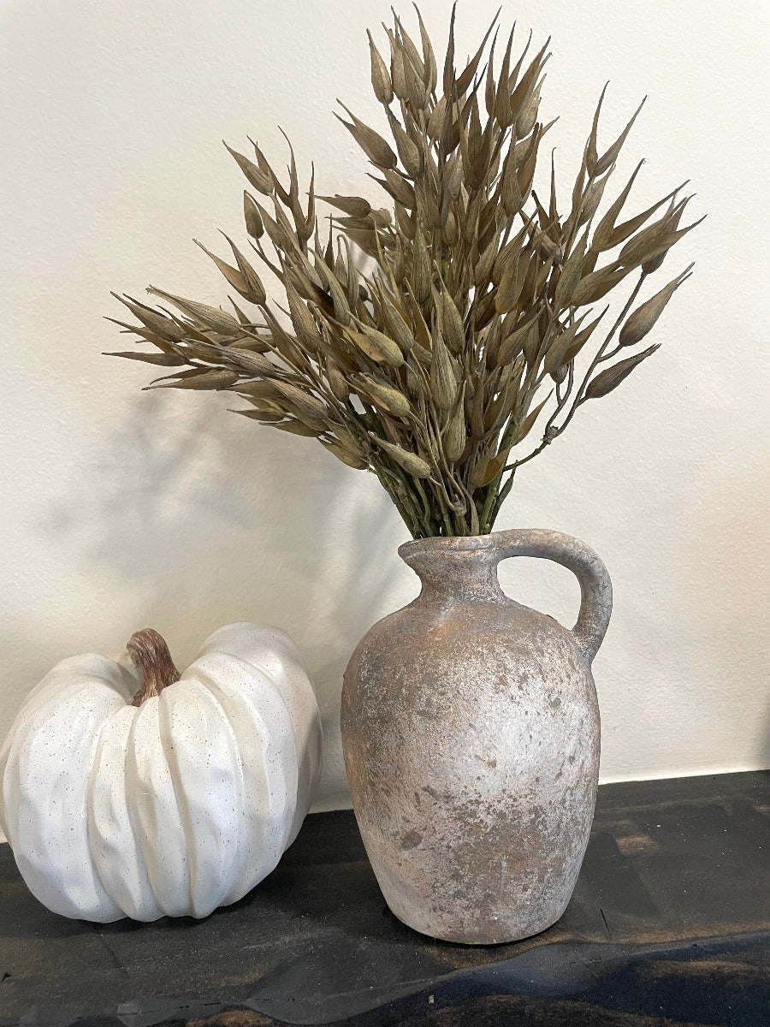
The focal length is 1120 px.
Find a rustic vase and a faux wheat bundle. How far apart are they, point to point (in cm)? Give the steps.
Rustic vase: pixel (477, 741), depth ≈ 65.2 cm
Faux wheat bundle: pixel (428, 289), depth ≈ 69.1 cm
Difference in the image plane ≈ 27.2 cm
Depth difference = 69.1 - 65.2 = 3.9 cm
Straight-line distance = √(difference in the image plane² + depth difference²) = √(27.2² + 3.9²) = 27.5 cm
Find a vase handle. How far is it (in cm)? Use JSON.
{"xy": [581, 570], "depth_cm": 72.9}
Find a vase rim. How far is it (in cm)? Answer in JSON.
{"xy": [448, 544], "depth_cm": 69.1}
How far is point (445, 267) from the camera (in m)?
0.721
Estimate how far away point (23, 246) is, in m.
0.852
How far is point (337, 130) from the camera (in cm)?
88.0
